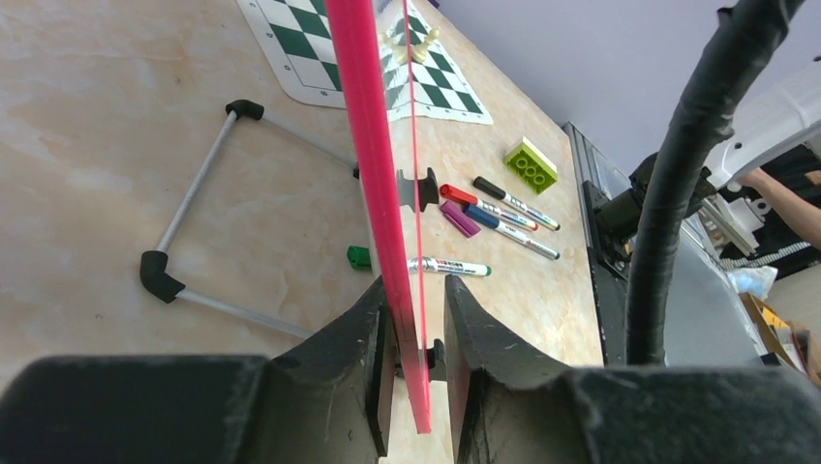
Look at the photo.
As the wrist camera sees it, which direction, left or right, brings the gripper toward contact with the marker at (483, 184)?
Answer:
right
If a push sent the pink strip at (357, 52) sliding toward the marker at (483, 184), which direction would it head from the camera's viewpoint, left or right?
Answer:
right
